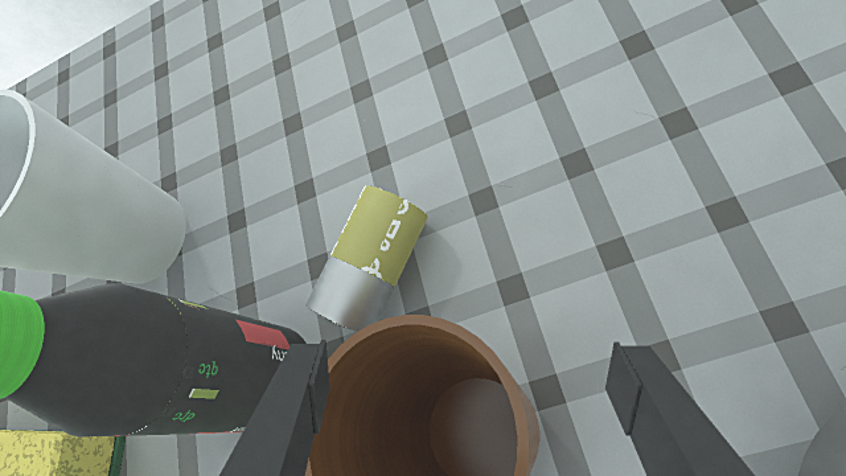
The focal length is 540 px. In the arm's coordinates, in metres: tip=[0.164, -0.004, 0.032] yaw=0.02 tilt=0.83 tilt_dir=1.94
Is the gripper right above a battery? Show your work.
Battery: at (366, 259)
Going straight down, the gripper lands at: (505, 376)
Gap right in the image ≈ -0.069 m
Gap up in the image ≈ 0.053 m
Image right, in the arm's axes = (cos(yaw), sin(yaw)) = (cos(0.02), sin(0.02)) = (1.000, 0.020)
Image up, in the arm's axes = (-sin(yaw), cos(yaw)) = (-0.020, 1.000)
Move = gap right * image right + gap up * image up = -0.069 * (1.000, 0.020) + 0.053 * (-0.020, 1.000) = (-0.070, 0.052) m
Goal = tip + move = (0.164, -0.004) + (-0.070, 0.052) = (0.094, 0.048) m
Length of the move = sqrt((-0.070)^2 + 0.052^2) = 0.087 m
Lined up (within 0.02 m)? 0.087 >= 0.02, so no
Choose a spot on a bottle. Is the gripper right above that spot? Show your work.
Bottle: at (135, 361)
Going straight down, the gripper lands at: (505, 376)
Gap right in the image ≈ -0.113 m
Gap up in the image ≈ 0.005 m
Image right, in the arm's axes = (cos(yaw), sin(yaw)) = (cos(0.02), sin(0.02)) = (1.000, 0.020)
Image up, in the arm's axes = (-sin(yaw), cos(yaw)) = (-0.020, 1.000)
Move = gap right * image right + gap up * image up = -0.113 * (1.000, 0.020) + 0.005 * (-0.020, 1.000) = (-0.113, 0.003) m
Goal = tip + move = (0.164, -0.004) + (-0.113, 0.003) = (0.051, -0.001) m
Length of the move = sqrt((-0.113)^2 + 0.003^2) = 0.113 m
Lined up (within 0.02 m)? 0.113 >= 0.02, so no
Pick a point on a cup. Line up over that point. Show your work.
Cup: at (422, 406)
Going straight down, the gripper lands at: (505, 376)
Gap right in the image ≈ -0.049 m
Gap up in the image ≈ -0.006 m
Image right, in the arm's axes = (cos(yaw), sin(yaw)) = (cos(0.02), sin(0.02)) = (1.000, 0.020)
Image up, in the arm's axes = (-sin(yaw), cos(yaw)) = (-0.020, 1.000)
Move = gap right * image right + gap up * image up = -0.049 * (1.000, 0.020) + (-0.006) * (-0.020, 1.000) = (-0.049, -0.007) m
Goal = tip + move = (0.164, -0.004) + (-0.049, -0.007) = (0.115, -0.011) m
Length of the move = sqrt((-0.049)^2 + (-0.007)^2) = 0.049 m
Lined up before moving (within 0.02 m)? 0.049 >= 0.02, so no
